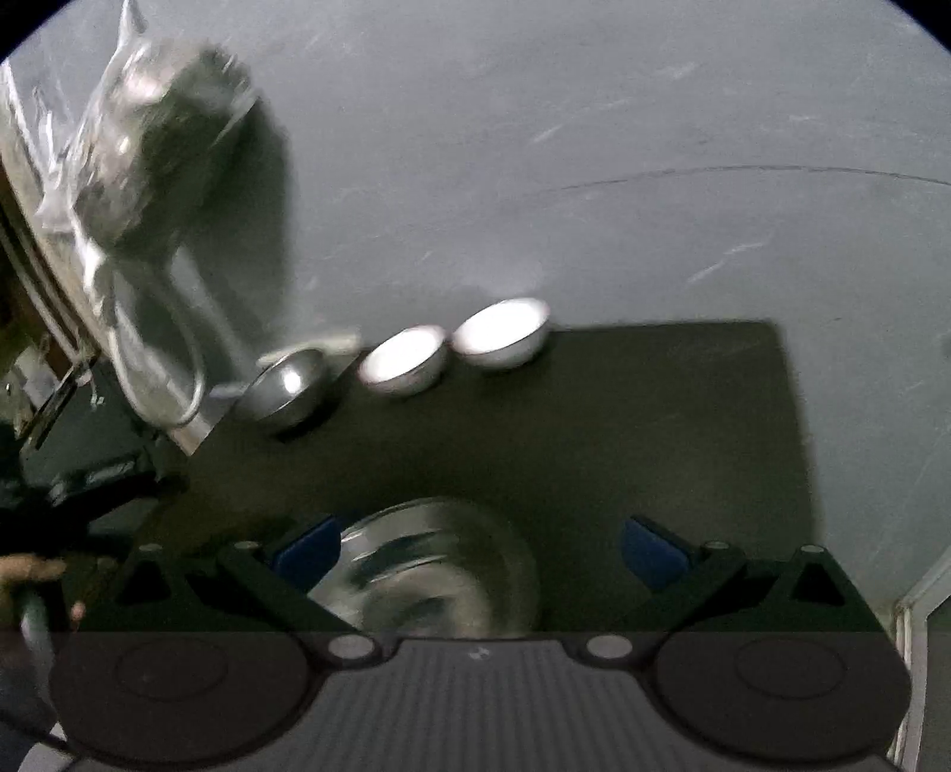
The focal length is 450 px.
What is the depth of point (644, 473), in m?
0.26
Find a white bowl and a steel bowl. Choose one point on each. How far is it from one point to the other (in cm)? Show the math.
White bowl: at (506, 333), depth ≈ 40.5 cm
Steel bowl: at (427, 566), depth ≈ 25.8 cm
Difference in the image plane ≈ 17.3 cm
Depth difference = 40.5 − 25.8 = 14.7 cm
Straight-line distance = √(difference in the image plane² + depth difference²) = √(17.3² + 14.7²) = 22.7 cm
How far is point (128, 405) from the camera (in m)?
0.84
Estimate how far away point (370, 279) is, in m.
0.48
